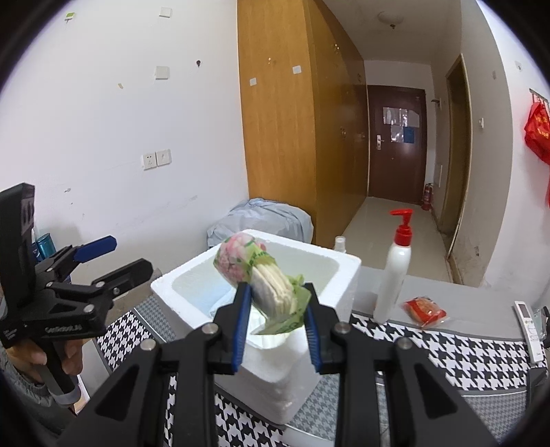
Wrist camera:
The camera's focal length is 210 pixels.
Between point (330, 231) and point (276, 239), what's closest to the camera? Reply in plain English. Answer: Point (276, 239) sits closer.
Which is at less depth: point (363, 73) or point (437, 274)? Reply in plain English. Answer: Point (437, 274), by the look of it.
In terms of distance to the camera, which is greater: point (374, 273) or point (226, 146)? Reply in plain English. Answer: Point (226, 146) lies farther out.
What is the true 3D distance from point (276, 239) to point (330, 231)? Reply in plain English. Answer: That's roughly 1.66 m.
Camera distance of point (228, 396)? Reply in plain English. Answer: I'd say 0.22 m.
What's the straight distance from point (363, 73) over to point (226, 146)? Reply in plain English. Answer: 2.93 m or so.
